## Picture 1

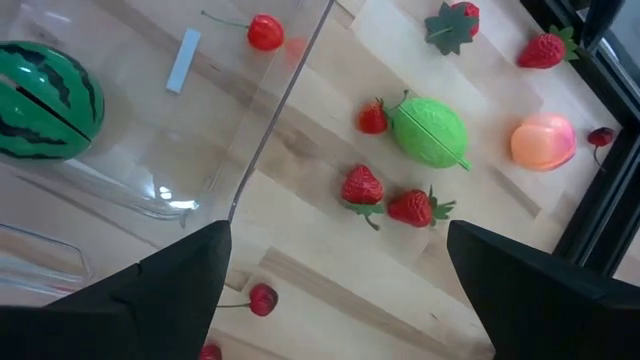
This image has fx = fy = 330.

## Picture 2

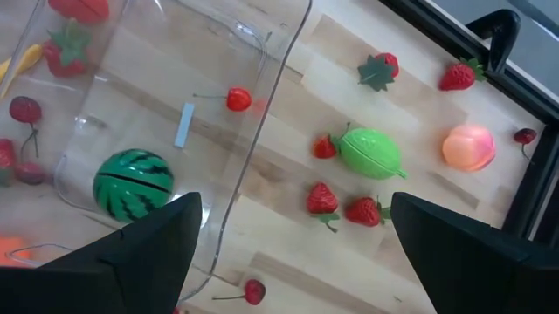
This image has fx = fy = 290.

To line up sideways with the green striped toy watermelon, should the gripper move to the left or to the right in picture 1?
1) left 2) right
1

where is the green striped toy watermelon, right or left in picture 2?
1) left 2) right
1

